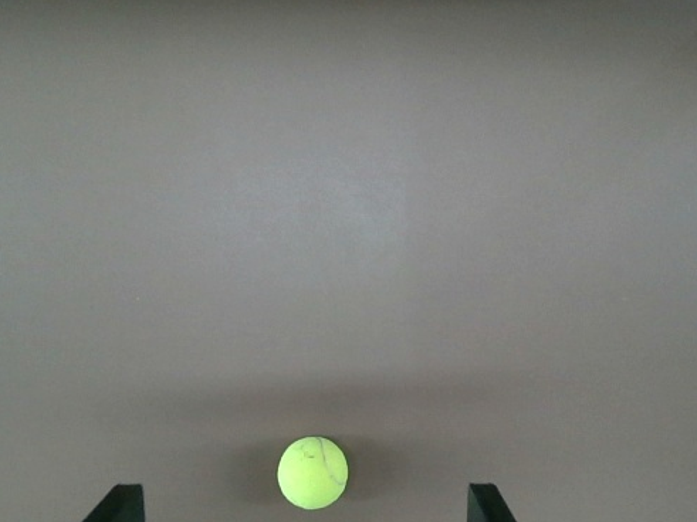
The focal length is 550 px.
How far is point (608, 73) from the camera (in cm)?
54.3
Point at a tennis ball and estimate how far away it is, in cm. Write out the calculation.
Position in the image: (314, 464)
Edge pixels: (312, 437), (312, 508)
Size in pixels = 508 − 437 = 71 px
Physical size ≈ 6.3 cm
Distance from the camera = focal length × physical size / size in pixels = 550 × 6.3 / 71 = 48.8 cm
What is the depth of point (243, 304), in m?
0.547
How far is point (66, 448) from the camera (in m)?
0.548
